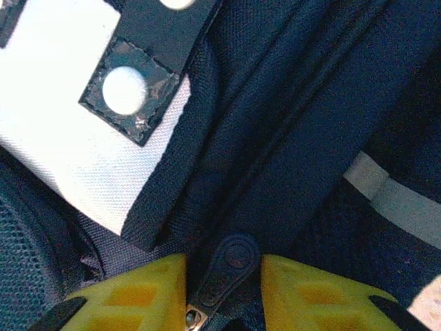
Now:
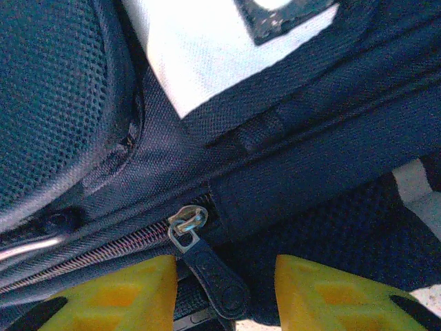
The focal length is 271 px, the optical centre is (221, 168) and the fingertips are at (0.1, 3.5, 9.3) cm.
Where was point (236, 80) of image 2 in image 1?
[139, 188]
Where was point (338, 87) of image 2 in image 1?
[228, 148]
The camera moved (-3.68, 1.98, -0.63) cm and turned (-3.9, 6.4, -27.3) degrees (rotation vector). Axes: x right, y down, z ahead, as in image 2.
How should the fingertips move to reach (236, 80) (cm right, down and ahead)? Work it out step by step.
Same point in image 1: (139, 188)
Lens distortion: small
Without the rotation = (139, 188) rotated by (3.9, -6.4, 27.3) degrees = (110, 122)
Disparity in x = 110 - 236 = -126 px
Pixels from centre = 110 - 221 = -111 px
Depth = (focal length * move right - pixels from centre * move ahead) / disparity = (271 * (-3.68) - (-111) * (-0.63)) / (-126) = (-997.28 - 69.93) / (-126) = -1067.21 / (-126) = 8.5 cm
Right of the camera = (x - centre x) * depth / focal length = (236 - 221) * 8.5 / 271 = 0.5 cm
Down from the camera = (y - centre y) * depth / focal length = (80 - 168) * 8.5 / 271 = -2.8 cm
Offset = (right, down, depth) - fingertips = (0.5, -2.8, 8.5) - (0.1, 3.5, 9.3) = (0.4, -6.3, -0.8) cm
If I closed now, would that point be between the fingertips? no
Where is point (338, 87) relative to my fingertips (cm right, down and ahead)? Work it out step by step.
Same point in image 1: (228, 148)
Lens distortion: small
Without the rotation = (228, 148) rotated by (3.9, -6.4, 27.3) degrees = (212, 128)
Disparity in x = 212 - 338 = -126 px
Pixels from centre = 212 - 221 = -9 px
Depth = (focal length * move right - pixels from centre * move ahead) / disparity = (271 * (-3.68) - (-9) * (-0.63)) / (-126) = (-997.28 - 5.67) / (-126) = -1002.95 / (-126) = 8.0 cm
Right of the camera = (x - centre x) * depth / focal length = (338 - 221) * 8.0 / 271 = 3.5 cm
Down from the camera = (y - centre y) * depth / focal length = (87 - 168) * 8.0 / 271 = -2.4 cm
Offset = (right, down, depth) - fingertips = (3.5, -2.4, 8.0) - (0.1, 3.5, 9.3) = (3.4, -5.9, -1.3) cm
If I closed now, would that point be between the fingertips? no
